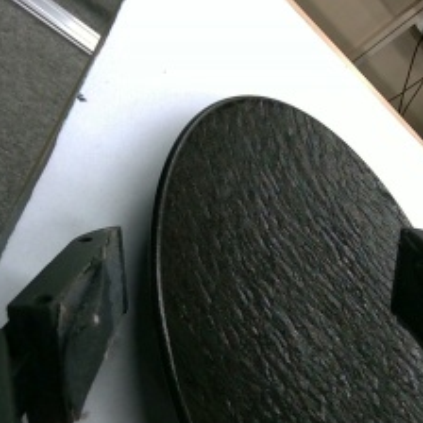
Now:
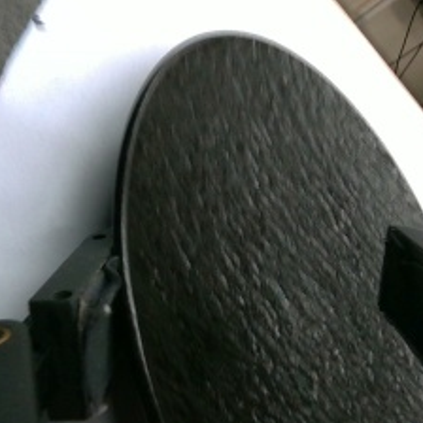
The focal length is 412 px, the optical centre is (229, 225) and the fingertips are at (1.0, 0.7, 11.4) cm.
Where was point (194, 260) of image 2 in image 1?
[214, 296]
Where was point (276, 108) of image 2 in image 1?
[282, 158]
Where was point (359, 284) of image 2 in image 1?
[363, 314]
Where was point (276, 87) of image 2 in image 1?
[282, 140]
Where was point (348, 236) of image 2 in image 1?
[352, 271]
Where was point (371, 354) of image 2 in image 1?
[376, 380]
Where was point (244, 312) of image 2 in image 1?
[258, 341]
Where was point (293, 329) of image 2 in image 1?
[302, 357]
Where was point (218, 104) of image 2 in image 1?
[231, 160]
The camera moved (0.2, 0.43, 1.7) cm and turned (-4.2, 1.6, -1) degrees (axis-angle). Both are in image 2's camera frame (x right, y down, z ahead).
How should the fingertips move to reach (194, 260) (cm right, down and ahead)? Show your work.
In image 1: (214, 296)
Lens distortion: small
With the camera's turn undone = (214, 296) rotated by (4.2, -1.6, 1) degrees = (202, 265)
Disparity in x = 202 − 194 = 8 px, too small to triangulate
Estimated depth ≈ 9.7 cm
Right of the camera = (x − centre x) × depth / focal length = (194 − 229) × 9.7 / 412 = -0.8 cm
Down from the camera = (y − centre y) × depth / focal length = (260 − 225) × 9.7 / 412 = 0.8 cm
From the fingertips = (right, down, depth) − fingertips = (-0.8, 0.8, 9.7) − (1.0, 0.7, 11.4) = (-1.8, 0.1, -1.7) cm
Between the fingers? yes
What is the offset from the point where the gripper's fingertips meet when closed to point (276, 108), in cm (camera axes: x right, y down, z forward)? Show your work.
In image 1: (282, 158)
Lens distortion: small
With the camera's turn undone = (282, 158) rotated by (4.2, -1.6, 1) degrees = (272, 128)
Disparity in y = 128 − 108 = 20 px
Pixels from centre = 128 − 225 = -97 px
Depth = (focal length × move down − pixels from centre × move ahead) / disparity = (412 × 0.43 − (-97) × 1.7) / 20 = (177.16 − (-164.9)) / 20 = 342.06 / 20 = 17.1 cm
Right of the camera = (x − centre x) × depth / focal length = (276 − 229) × 17.1 / 412 = 2.0 cm
Down from the camera = (y − centre y) × depth / focal length = (108 − 225) × 17.1 / 412 = -4.9 cm
From the fingertips = (right, down, depth) − fingertips = (2.0, -4.9, 17.1) − (1.0, 0.7, 11.4) = (1.0, -5.6, 5.7) cm
Between the fingers? no
